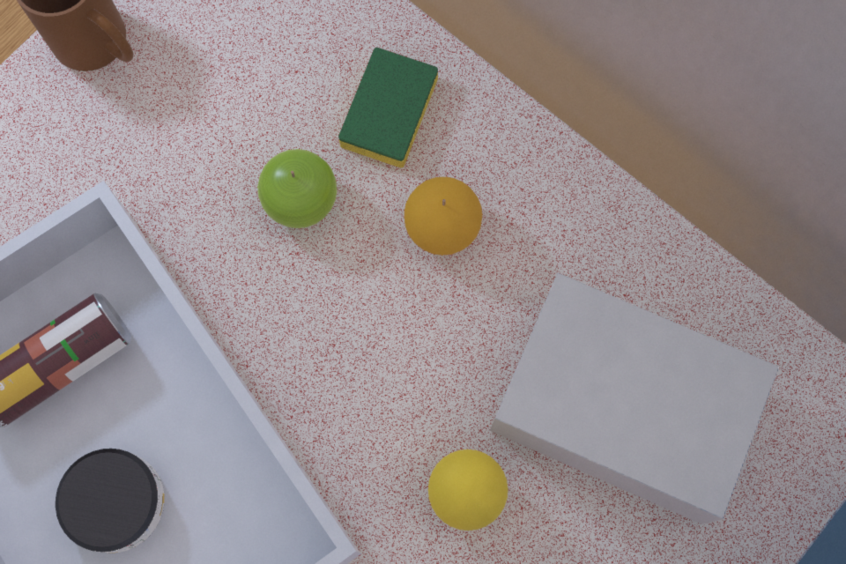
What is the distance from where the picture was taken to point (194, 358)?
3.328 ft

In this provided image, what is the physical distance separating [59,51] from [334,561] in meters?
0.530

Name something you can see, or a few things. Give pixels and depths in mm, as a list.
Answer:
- ball (468, 489): 922 mm
- can (109, 500): 948 mm

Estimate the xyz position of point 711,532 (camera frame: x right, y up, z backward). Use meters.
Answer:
(0.247, -0.214, -0.979)

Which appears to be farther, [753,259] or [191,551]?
[753,259]

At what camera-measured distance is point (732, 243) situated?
113.8cm

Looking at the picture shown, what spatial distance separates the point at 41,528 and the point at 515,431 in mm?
411

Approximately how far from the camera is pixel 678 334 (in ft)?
3.109

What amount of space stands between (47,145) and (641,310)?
565 millimetres

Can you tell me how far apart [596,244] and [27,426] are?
1.737 ft

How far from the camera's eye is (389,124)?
1.049m

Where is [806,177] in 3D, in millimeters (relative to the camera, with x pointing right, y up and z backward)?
(315, 86, -939)

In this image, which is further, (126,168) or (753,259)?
(753,259)

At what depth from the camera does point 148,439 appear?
99.6 centimetres

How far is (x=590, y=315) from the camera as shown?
3.122ft

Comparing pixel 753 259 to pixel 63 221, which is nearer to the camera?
pixel 63 221

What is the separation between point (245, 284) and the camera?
103.5 cm

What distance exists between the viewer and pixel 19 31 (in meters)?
2.026
